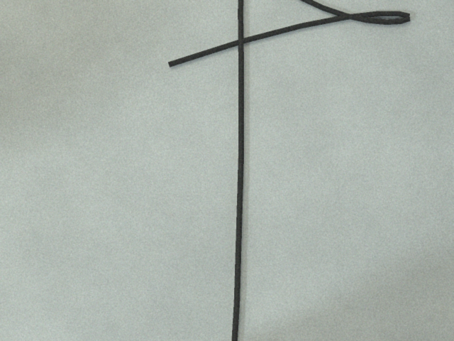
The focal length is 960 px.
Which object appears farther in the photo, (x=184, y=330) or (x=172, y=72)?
(x=172, y=72)

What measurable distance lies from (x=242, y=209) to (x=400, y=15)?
0.459 feet

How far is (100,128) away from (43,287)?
0.287 feet

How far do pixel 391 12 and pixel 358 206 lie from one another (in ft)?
0.36

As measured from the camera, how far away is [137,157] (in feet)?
1.66

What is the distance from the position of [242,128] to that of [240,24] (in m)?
0.06

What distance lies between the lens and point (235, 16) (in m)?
0.53

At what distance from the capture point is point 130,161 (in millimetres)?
504

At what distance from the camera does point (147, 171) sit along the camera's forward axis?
50.3 centimetres

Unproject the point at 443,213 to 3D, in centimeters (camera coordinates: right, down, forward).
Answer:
(11.3, 2.2, 50.3)

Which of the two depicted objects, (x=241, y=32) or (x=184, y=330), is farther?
(x=241, y=32)

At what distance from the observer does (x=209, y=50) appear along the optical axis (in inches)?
20.39

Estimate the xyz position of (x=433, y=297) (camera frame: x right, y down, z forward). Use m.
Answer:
(0.105, 0.065, 0.491)

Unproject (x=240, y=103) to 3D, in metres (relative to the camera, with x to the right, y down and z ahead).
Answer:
(0.007, -0.036, 0.511)

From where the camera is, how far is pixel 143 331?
481mm

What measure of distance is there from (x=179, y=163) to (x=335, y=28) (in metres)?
0.12

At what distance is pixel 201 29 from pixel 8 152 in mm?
123

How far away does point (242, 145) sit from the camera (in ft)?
1.66

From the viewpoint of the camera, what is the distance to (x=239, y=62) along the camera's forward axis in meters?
0.52

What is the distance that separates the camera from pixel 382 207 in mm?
502
